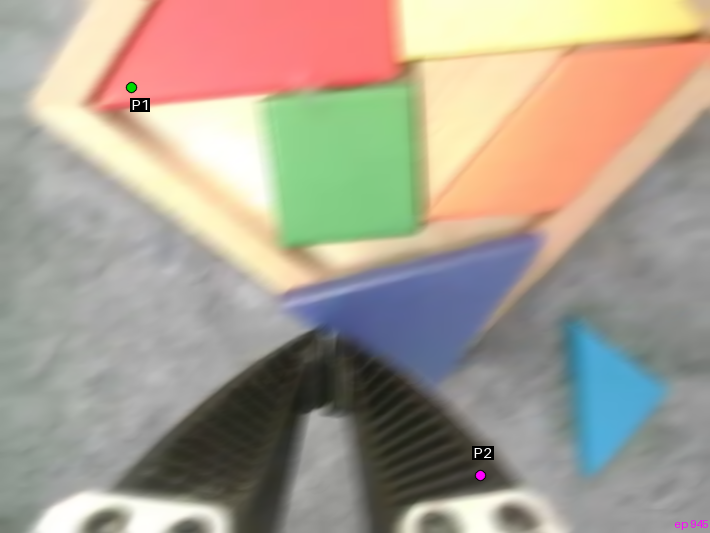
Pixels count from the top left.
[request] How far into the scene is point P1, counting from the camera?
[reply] Approximately 11.2 centimetres
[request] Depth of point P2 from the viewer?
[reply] Approximately 8.2 centimetres
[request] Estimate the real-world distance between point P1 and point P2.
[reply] Approximately 10.7 centimetres
